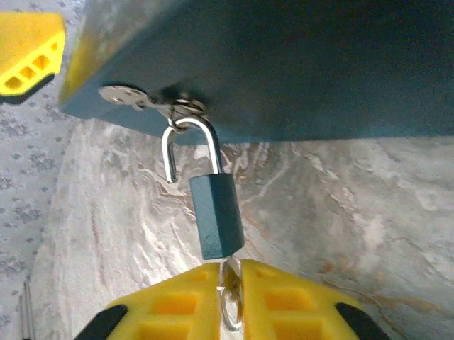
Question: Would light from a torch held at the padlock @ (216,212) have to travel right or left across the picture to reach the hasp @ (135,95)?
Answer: left

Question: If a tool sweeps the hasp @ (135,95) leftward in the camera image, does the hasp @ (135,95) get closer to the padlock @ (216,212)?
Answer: no

